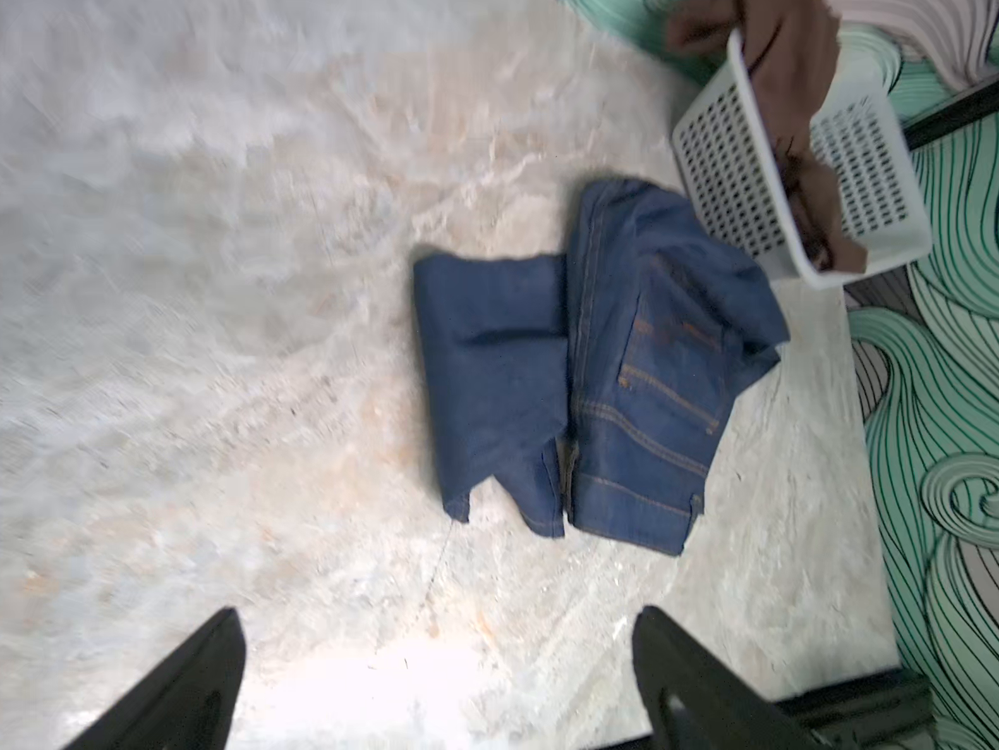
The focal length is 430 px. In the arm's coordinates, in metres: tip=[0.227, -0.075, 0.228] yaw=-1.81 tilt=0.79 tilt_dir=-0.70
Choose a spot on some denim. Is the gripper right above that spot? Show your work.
Denim: at (601, 350)
Going straight down, the gripper lands at: (311, 525)
Gap right in the image ≈ 0.220 m
Gap up in the image ≈ 0.125 m
Image right, in the arm's axes = (cos(yaw), sin(yaw)) = (cos(-1.81), sin(-1.81)) = (-0.237, -0.972)
Image up, in the arm's axes = (-sin(yaw), cos(yaw)) = (0.972, -0.237)
Move = gap right · image right + gap up · image up = 0.220 · (-0.237, -0.972) + 0.125 · (0.972, -0.237) = (0.069, -0.243) m
New position = tip + move = (0.227, -0.075) + (0.069, -0.243) = (0.296, -0.318) m
Length of the move = √(0.069² + (-0.243)²) = 0.253 m
Lined up (within 0.02 m)? 0.253 ≥ 0.02, so no
